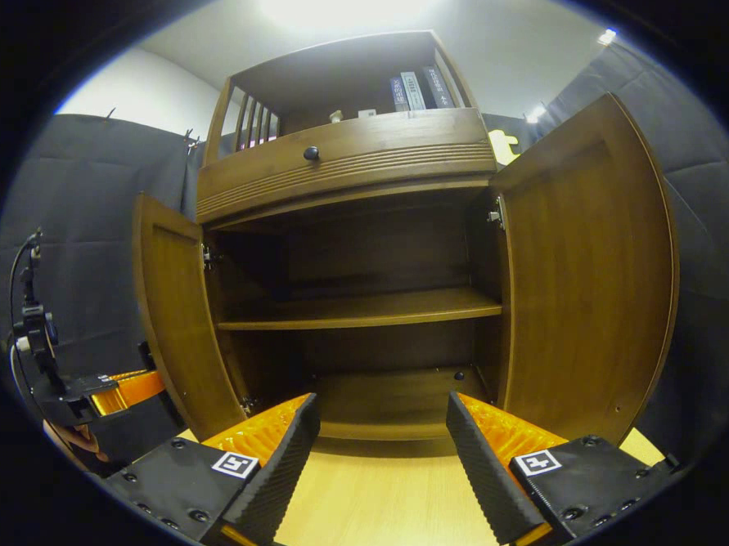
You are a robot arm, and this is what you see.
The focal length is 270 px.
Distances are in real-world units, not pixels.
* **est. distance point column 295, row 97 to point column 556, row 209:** 93 cm.
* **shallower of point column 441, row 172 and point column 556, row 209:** Point column 556, row 209.
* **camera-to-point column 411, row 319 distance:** 41 cm.
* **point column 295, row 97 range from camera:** 71 cm.
